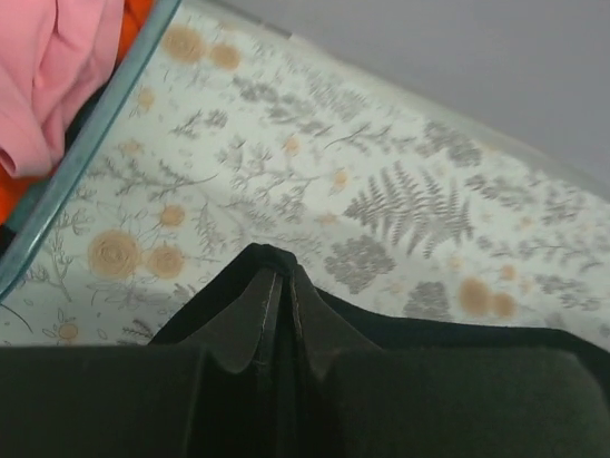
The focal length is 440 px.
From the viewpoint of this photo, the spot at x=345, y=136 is 44.4 centimeters away.
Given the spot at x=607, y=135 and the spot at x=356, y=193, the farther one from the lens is the spot at x=607, y=135.
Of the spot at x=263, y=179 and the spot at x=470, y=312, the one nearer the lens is the spot at x=263, y=179.
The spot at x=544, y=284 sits 51.1 centimeters from the camera.
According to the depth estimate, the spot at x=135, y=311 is 34.1 centimeters from the camera.
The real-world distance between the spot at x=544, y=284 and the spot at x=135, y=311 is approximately 44.4 centimeters.
